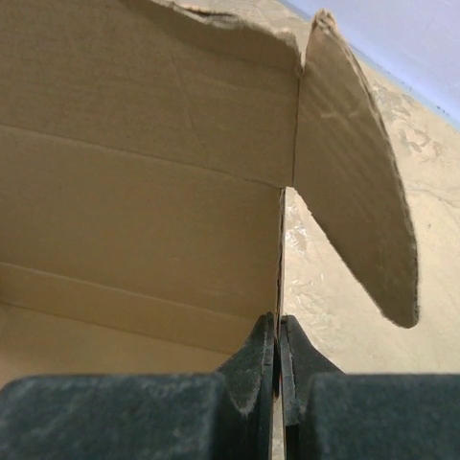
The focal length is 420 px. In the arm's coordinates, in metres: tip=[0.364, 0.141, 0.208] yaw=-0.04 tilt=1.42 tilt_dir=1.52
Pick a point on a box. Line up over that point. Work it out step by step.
Box: pixel (99, 131)
Where the gripper would land: (265, 419)
Offset right in the picture: about -0.054 m
Offset up in the picture: about 0.030 m
Picture right, in the arm's axes = (cos(yaw), sin(yaw)) = (cos(-0.04), sin(-0.04)) = (0.999, -0.040)
Picture up, in the arm's axes = (-sin(yaw), cos(yaw)) = (0.040, 0.999)
Move = offset right * picture right + offset up * picture up = -0.054 * (0.999, -0.040) + 0.030 * (0.040, 0.999) = (-0.053, 0.032) m
New position = tip + move = (0.364, 0.141) + (-0.053, 0.032) = (0.311, 0.173) m
Length of the move = sqrt((-0.053)^2 + 0.032^2) = 0.062 m
Lined up before the move (within 0.02 m)? 0.062 >= 0.02, so no
